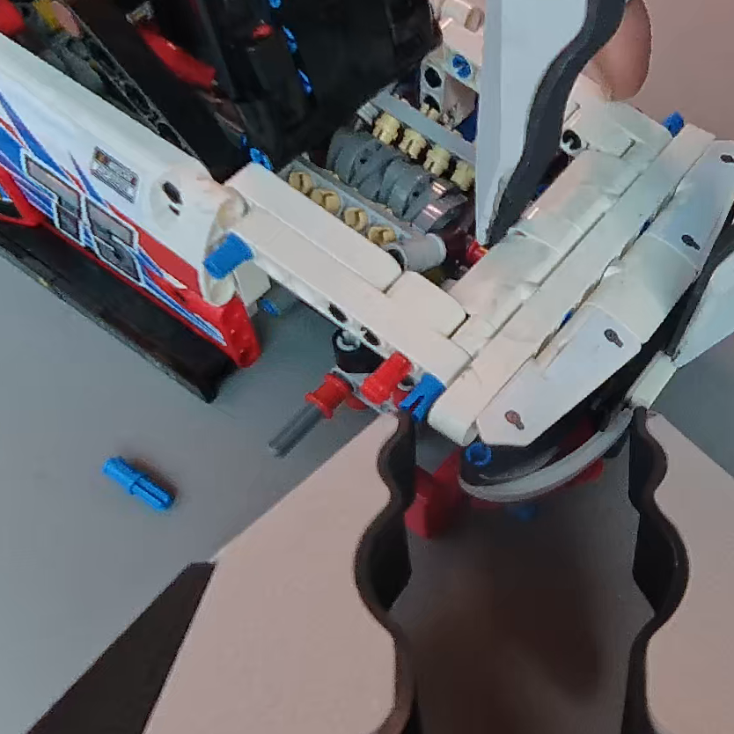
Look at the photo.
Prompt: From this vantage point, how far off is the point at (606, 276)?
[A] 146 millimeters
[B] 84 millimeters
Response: A

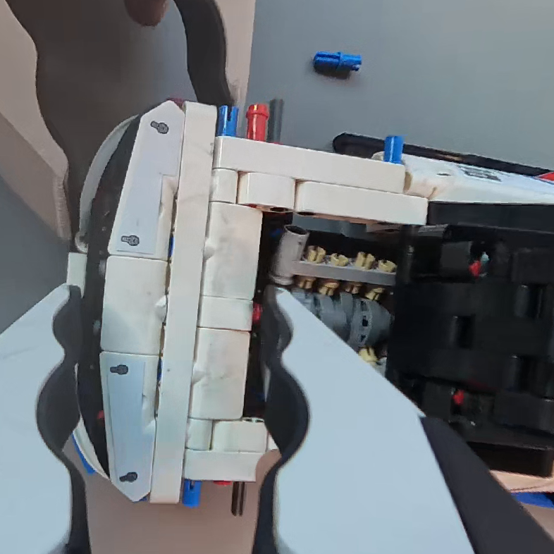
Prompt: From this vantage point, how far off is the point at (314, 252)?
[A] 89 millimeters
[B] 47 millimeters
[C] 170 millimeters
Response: C

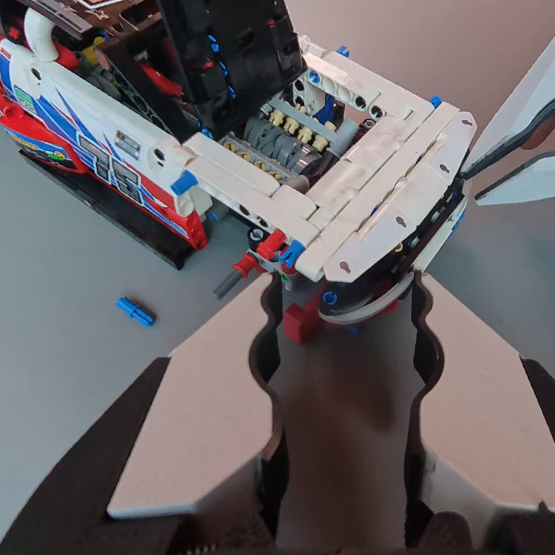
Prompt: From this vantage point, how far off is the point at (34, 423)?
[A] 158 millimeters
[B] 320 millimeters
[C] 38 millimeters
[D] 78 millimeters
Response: A

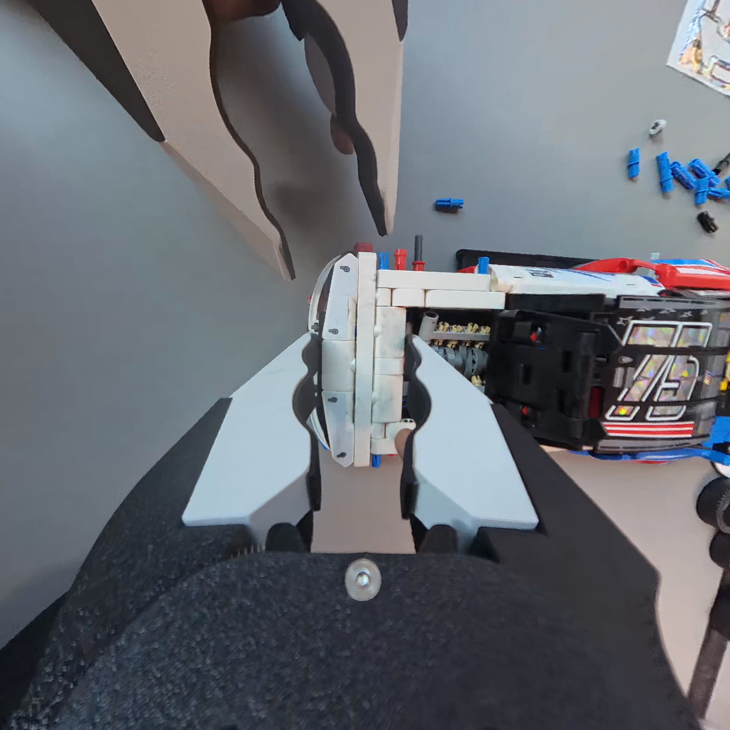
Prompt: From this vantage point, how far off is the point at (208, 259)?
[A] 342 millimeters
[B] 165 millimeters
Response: B

